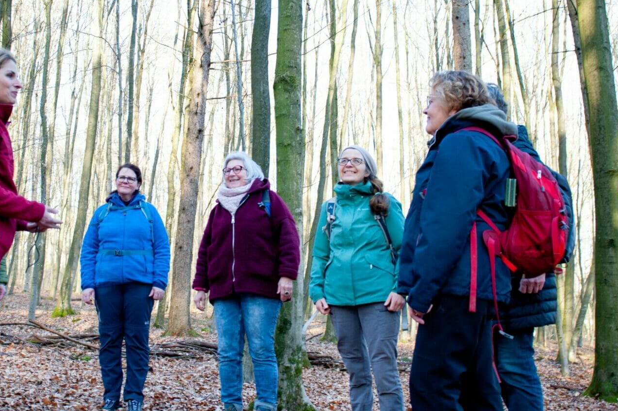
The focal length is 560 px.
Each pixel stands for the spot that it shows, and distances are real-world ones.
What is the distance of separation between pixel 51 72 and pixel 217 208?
19412mm

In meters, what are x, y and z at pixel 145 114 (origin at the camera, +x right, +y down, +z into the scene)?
(-7.09, -3.93, 23.85)

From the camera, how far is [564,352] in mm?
10827

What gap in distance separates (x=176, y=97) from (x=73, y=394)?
11.4m

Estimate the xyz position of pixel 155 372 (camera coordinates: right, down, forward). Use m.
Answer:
(-1.93, 2.10, 6.86)

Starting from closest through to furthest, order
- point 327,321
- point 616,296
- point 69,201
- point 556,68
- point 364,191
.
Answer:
point 364,191 → point 616,296 → point 556,68 → point 327,321 → point 69,201

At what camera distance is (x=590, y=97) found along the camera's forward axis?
277 inches

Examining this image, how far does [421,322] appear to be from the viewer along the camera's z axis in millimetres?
2372

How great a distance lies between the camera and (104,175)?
99.6 feet

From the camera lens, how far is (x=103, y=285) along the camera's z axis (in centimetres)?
451

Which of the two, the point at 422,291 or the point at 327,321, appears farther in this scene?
the point at 327,321

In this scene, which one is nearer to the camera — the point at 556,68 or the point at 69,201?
the point at 556,68

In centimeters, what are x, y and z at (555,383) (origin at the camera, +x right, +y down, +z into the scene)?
(367, 268, 886)

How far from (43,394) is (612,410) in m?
5.63

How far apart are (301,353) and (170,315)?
6.62m

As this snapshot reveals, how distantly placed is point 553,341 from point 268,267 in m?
28.9

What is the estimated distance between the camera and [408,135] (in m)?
22.2

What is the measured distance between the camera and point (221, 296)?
4.10 m

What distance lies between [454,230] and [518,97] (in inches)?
669

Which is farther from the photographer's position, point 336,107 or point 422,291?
point 336,107

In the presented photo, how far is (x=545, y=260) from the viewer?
262 cm

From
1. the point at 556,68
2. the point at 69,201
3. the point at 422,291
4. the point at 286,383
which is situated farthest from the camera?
the point at 69,201

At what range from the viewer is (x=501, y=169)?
99.3 inches
